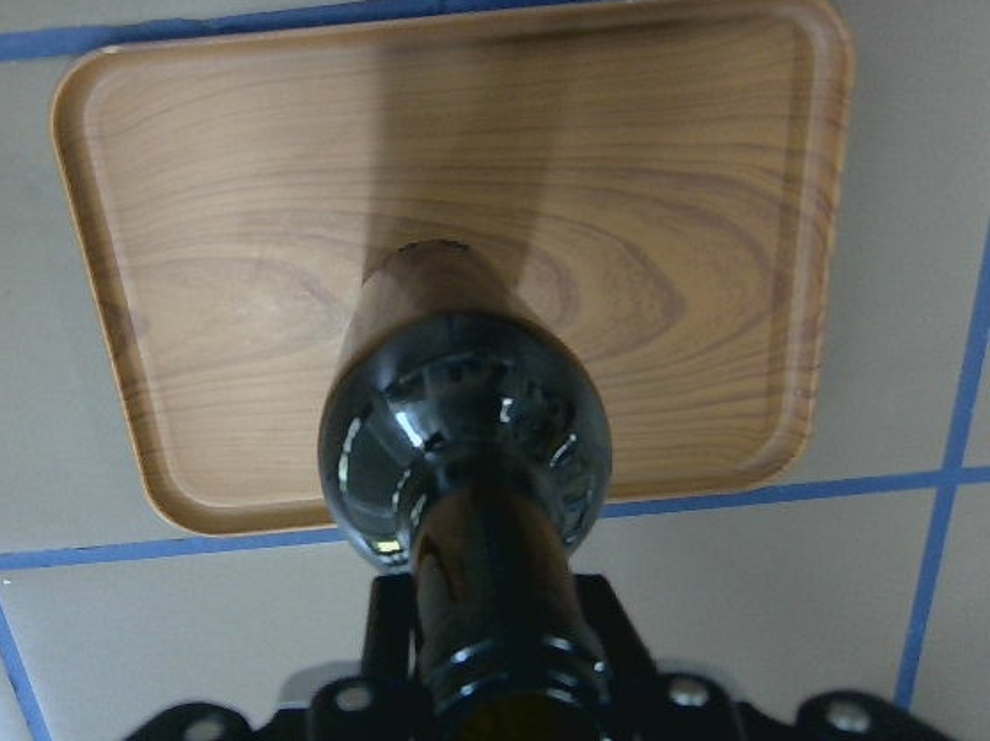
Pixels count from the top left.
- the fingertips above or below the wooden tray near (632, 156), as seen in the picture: below
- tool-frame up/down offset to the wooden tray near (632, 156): 11.0 cm up
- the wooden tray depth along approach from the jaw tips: 18.6 cm
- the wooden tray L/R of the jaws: right
